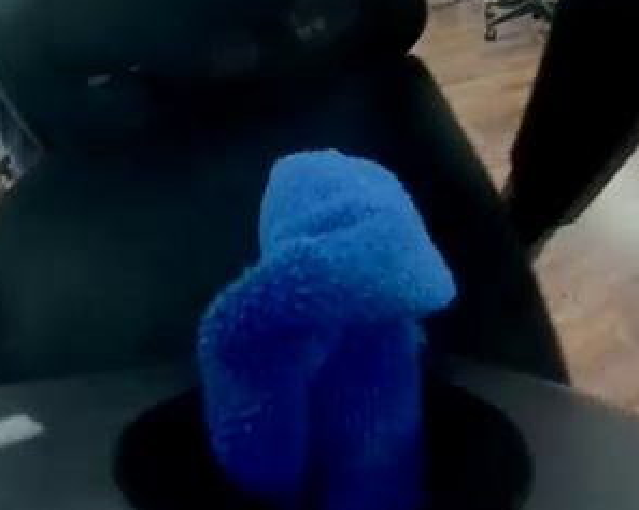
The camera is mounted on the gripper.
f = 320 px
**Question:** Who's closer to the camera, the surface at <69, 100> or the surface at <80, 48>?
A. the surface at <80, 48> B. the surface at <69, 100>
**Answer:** A

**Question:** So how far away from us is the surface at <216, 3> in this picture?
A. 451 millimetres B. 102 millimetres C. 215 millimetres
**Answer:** C

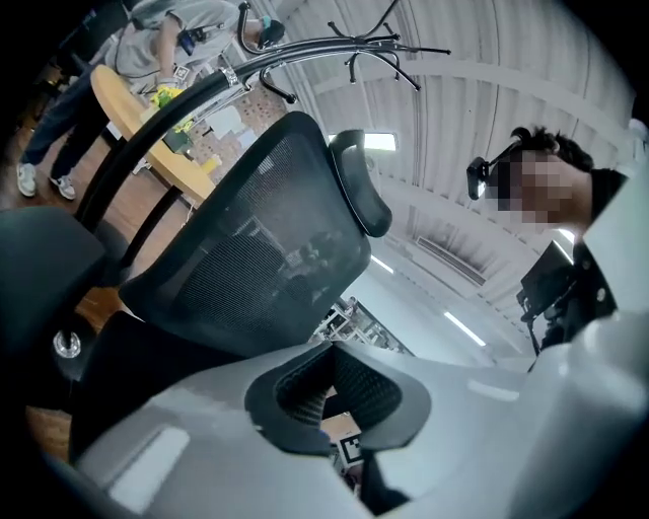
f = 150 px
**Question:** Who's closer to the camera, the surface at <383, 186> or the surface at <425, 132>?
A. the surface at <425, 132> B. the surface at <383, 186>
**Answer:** A

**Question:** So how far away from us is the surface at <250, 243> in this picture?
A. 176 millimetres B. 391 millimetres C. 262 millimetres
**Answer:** C

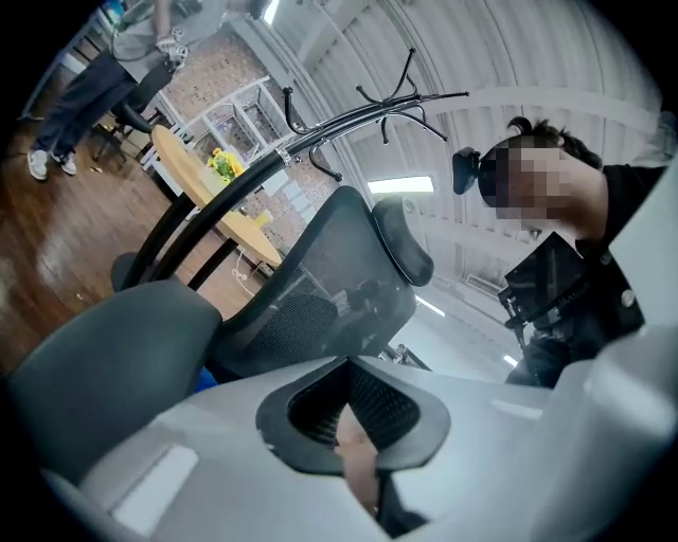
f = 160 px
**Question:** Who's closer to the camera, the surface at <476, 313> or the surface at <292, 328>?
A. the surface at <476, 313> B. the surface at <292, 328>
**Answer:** B

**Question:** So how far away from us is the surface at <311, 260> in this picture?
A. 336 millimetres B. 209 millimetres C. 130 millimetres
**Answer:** A

